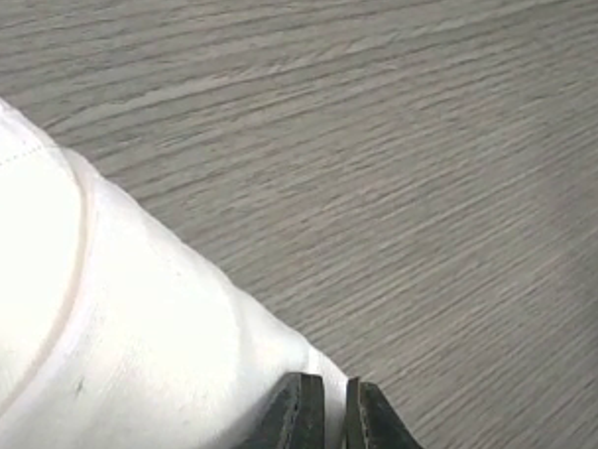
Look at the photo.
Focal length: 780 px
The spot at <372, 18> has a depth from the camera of 225 millimeters.
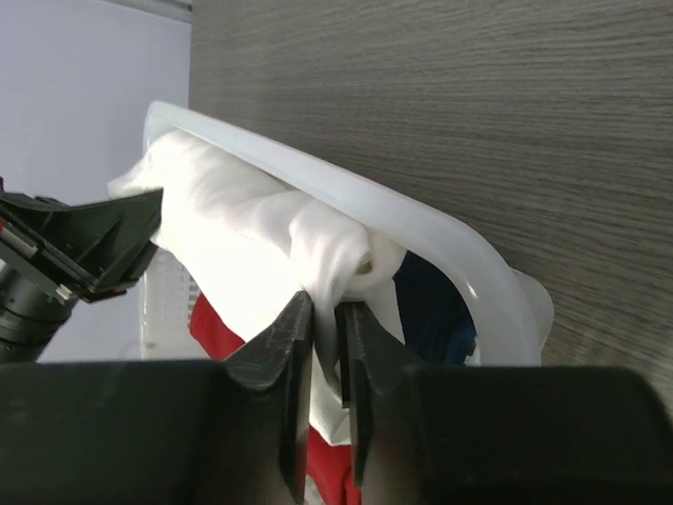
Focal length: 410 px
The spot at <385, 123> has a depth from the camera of 261 millimeters.
